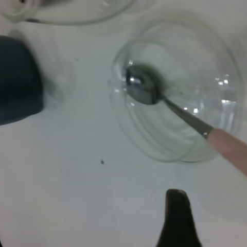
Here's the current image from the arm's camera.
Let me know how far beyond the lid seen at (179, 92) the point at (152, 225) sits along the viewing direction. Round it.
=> 7 centimetres.
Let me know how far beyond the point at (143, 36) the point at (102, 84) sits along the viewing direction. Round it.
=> 5 centimetres.
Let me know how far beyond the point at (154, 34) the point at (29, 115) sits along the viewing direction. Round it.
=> 10 centimetres.
